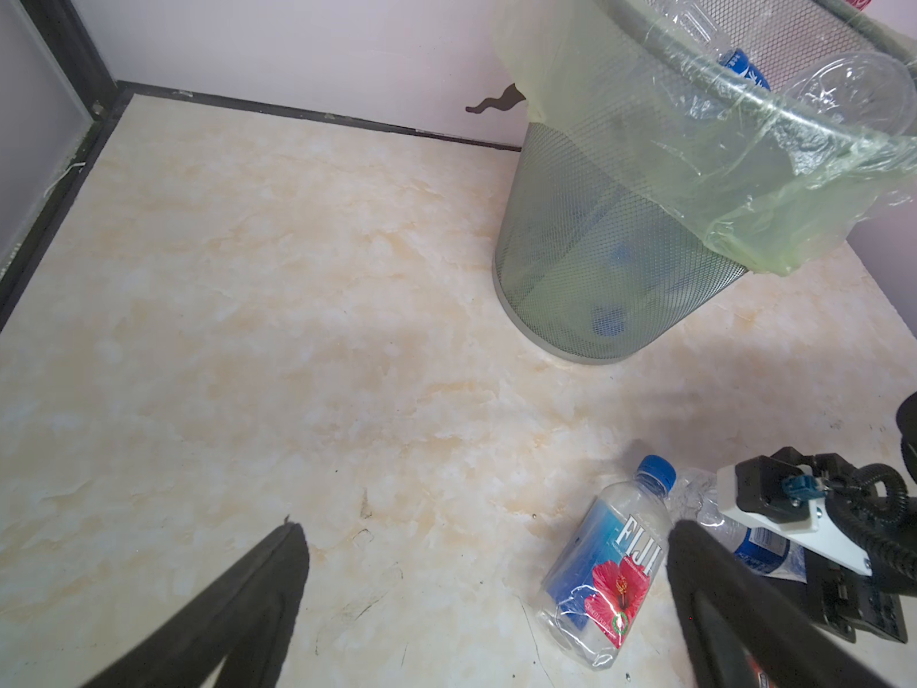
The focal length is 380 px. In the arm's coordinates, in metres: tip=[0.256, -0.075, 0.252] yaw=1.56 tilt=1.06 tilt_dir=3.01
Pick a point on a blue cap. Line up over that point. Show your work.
Blue cap: at (655, 466)
Spot straight below the gripper: (415, 582)
Gap right in the image ≈ 0.202 m
Gap up in the image ≈ 0.079 m
Image right, in the arm's axes = (cos(yaw), sin(yaw)) = (cos(1.56), sin(1.56)) = (0.011, 1.000)
Image up, in the arm's axes = (-sin(yaw), cos(yaw)) = (-1.000, 0.011)
Move = gap right * image right + gap up * image up = 0.202 * (0.011, 1.000) + 0.079 * (-1.000, 0.011) = (-0.077, 0.203) m
Target = tip + move = (0.256, -0.075) + (-0.077, 0.203) = (0.179, 0.128) m
Length of the move = sqrt((-0.077)^2 + 0.203^2) = 0.217 m
Lined up to begin with (within 0.02 m)? 0.217 >= 0.02, so no
